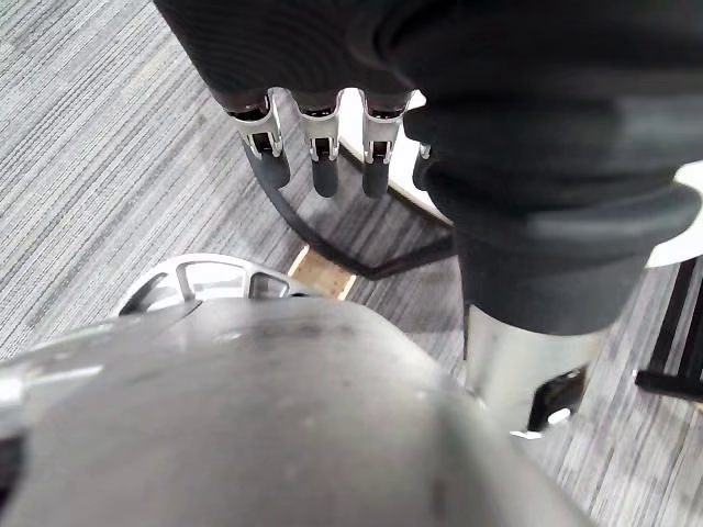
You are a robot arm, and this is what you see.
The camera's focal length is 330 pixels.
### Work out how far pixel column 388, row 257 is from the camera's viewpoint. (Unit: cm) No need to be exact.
about 63 cm

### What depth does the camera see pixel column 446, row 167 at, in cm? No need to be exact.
about 9 cm

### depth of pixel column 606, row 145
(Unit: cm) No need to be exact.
about 6 cm

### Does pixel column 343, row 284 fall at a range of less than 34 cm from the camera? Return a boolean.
false

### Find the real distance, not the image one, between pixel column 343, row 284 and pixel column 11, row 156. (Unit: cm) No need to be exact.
about 54 cm

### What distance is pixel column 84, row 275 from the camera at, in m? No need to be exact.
about 0.51 m

